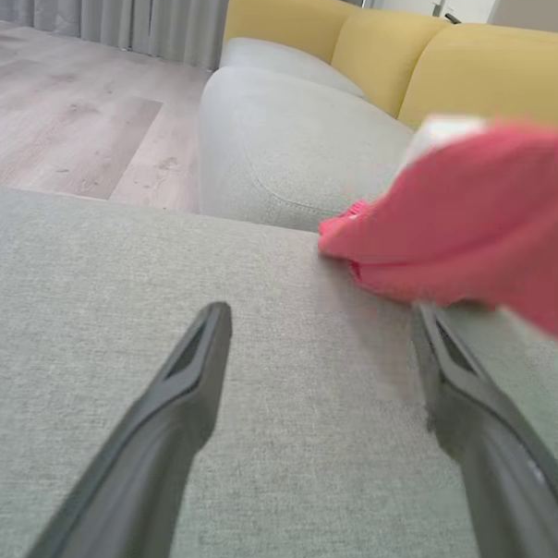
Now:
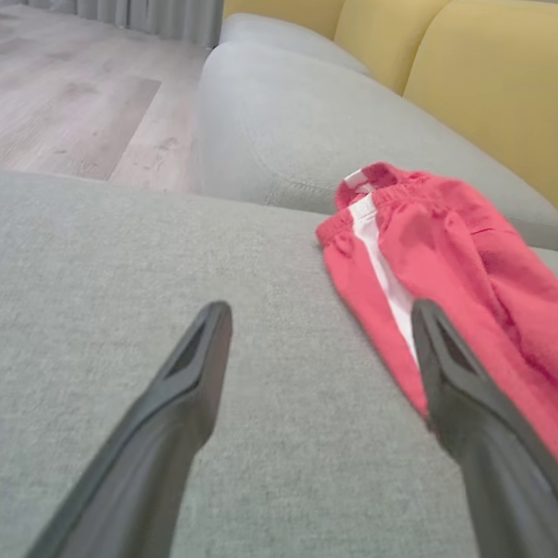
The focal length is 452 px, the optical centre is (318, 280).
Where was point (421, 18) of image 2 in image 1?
[416, 44]
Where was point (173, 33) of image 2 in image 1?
[174, 56]
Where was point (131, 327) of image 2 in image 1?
[132, 337]
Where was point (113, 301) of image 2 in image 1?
[115, 313]
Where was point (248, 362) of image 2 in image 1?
[241, 370]
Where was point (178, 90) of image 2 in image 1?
[179, 112]
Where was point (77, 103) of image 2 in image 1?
[79, 124]
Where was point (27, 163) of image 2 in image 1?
[29, 181]
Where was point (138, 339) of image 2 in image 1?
[138, 348]
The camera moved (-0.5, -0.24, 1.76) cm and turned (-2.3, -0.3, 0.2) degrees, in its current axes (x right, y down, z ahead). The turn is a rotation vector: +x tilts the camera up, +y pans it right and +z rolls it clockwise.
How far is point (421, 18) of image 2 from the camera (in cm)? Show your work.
Match in image 1: (416, 44)
Lens distortion: small
With the camera's turn undone = (416, 44) rotated by (2.3, 0.3, -0.2) degrees = (420, 20)
Disparity in y = 20 - 18 = 2 px, too small to triangulate
Depth: about 152.6 cm
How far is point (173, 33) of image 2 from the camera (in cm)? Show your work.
Match in image 1: (174, 56)
Lens distortion: small
With the camera's turn undone = (174, 56) rotated by (2.3, 0.3, -0.2) degrees = (173, 34)
Disparity in y = 34 - 33 = 1 px, too small to triangulate
Depth: about 318.2 cm
